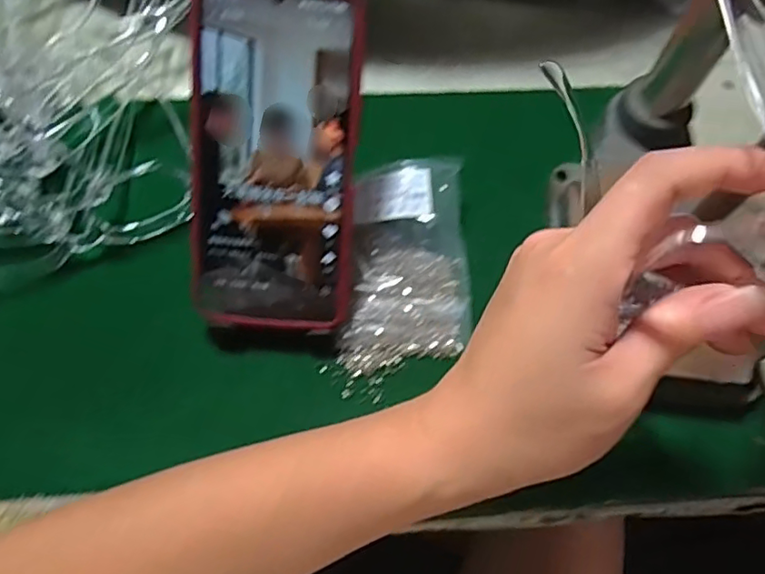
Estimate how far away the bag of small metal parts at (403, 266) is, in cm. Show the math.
Edges: (395, 161), (408, 358)
Real size ≈ 11.3 cm
Size in the image = √((408 − 395)² + (358 − 161)²) = 197 px
Focal length ≈ 590 px
Distance = focal length × real size / size in the image = 590 × 11.3 / 197 = 33.8 cm
